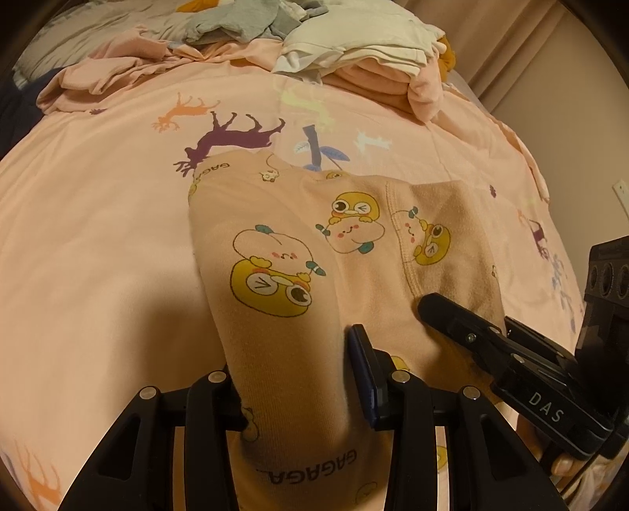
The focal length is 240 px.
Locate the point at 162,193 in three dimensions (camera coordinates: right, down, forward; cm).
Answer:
(-11.1, -5.6, 14.7)

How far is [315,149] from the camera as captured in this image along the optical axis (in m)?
0.218

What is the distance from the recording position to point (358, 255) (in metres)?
0.145

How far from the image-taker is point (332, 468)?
0.064m

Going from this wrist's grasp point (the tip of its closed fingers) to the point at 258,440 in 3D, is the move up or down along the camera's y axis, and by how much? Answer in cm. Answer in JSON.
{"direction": "down", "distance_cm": 2.0}

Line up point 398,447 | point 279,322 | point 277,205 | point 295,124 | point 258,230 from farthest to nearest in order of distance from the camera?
1. point 295,124
2. point 277,205
3. point 258,230
4. point 279,322
5. point 398,447

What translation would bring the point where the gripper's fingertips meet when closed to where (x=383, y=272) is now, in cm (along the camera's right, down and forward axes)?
(4.3, -3.4, 1.3)

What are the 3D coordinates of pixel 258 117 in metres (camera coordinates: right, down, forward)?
(-0.059, -0.165, 0.219)

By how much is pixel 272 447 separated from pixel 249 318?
45mm

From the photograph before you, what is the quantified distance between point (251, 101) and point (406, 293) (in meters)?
0.265

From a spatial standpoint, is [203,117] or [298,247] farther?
[203,117]

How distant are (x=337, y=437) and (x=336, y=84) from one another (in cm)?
44.5

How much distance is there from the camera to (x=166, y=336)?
11.0 centimetres

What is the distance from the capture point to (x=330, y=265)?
12.8 cm

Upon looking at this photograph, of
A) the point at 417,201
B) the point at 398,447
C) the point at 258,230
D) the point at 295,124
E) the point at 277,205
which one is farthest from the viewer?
the point at 295,124

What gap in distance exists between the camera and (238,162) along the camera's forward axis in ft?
0.453

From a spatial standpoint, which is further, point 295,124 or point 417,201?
point 295,124

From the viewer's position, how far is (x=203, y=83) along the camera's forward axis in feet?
0.719

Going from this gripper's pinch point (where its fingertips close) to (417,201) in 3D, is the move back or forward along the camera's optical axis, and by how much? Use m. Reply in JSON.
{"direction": "forward", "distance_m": 0.030}

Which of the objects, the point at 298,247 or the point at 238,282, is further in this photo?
the point at 298,247

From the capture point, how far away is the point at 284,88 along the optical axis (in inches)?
10.02

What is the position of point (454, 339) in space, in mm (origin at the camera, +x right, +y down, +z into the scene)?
(76, 37, 112)

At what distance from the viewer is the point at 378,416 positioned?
0.213 feet

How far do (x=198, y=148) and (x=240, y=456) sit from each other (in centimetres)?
22.0

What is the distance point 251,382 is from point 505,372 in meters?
0.103

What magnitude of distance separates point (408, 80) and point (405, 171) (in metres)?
0.186

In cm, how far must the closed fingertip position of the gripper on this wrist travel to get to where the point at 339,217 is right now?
7.5
